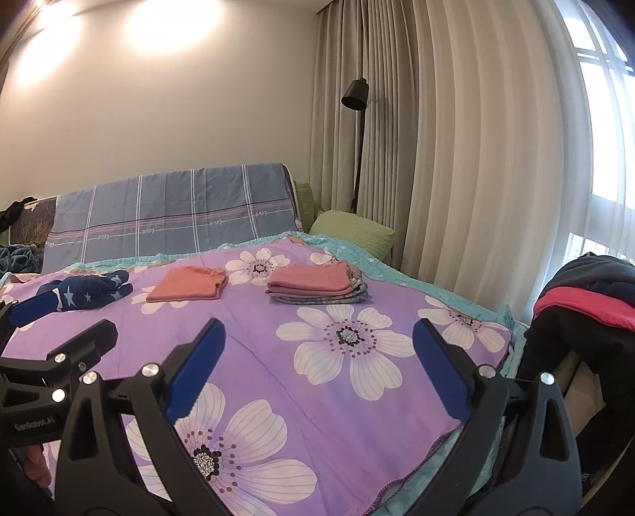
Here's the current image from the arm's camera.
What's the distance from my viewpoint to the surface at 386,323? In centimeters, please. 46.5 cm
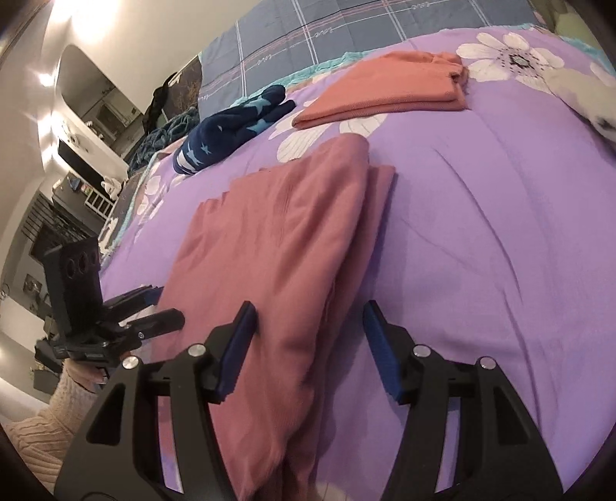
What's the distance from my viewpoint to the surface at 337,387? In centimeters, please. 9.6 cm
